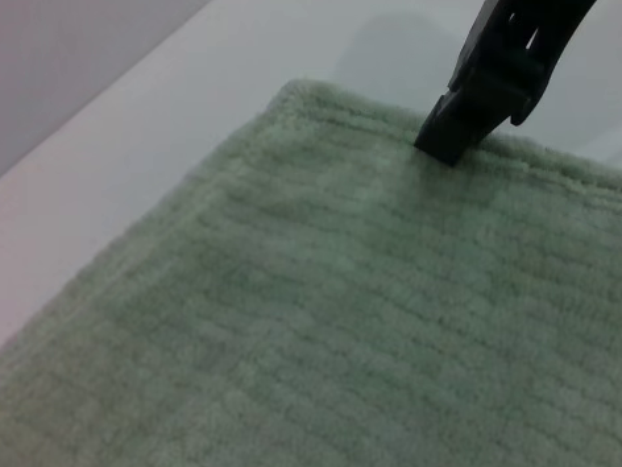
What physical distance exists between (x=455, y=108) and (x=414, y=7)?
0.462 feet

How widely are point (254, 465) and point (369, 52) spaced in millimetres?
222

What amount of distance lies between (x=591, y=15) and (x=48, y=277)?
0.270 m

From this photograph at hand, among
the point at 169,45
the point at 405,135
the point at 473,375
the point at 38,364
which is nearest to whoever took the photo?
the point at 473,375

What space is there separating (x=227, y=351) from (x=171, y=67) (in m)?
0.196

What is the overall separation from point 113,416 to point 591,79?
9.28 inches

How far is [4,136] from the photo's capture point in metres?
0.387

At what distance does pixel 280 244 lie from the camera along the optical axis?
31.1cm

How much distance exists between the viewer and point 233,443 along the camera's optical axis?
255mm

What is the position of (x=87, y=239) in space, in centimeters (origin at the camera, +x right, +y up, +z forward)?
(-9.4, -0.3, 34.6)

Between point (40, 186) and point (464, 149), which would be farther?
point (40, 186)

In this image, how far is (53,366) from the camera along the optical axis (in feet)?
0.967

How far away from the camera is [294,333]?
11.04 inches

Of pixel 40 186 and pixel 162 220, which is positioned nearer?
pixel 162 220

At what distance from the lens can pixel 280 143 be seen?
0.351 metres

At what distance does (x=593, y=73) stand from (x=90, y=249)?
8.94 inches

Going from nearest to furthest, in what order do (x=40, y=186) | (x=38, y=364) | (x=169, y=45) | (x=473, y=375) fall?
(x=473, y=375)
(x=38, y=364)
(x=40, y=186)
(x=169, y=45)

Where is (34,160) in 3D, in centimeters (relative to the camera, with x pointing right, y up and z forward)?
(-13.2, 3.5, 39.5)

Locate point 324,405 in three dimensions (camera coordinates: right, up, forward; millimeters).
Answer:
(4, -55, 257)

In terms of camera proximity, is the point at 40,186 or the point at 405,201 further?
the point at 40,186

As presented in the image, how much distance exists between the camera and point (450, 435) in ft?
0.788

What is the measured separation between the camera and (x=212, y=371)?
0.907 ft

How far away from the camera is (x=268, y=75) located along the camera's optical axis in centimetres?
40.0
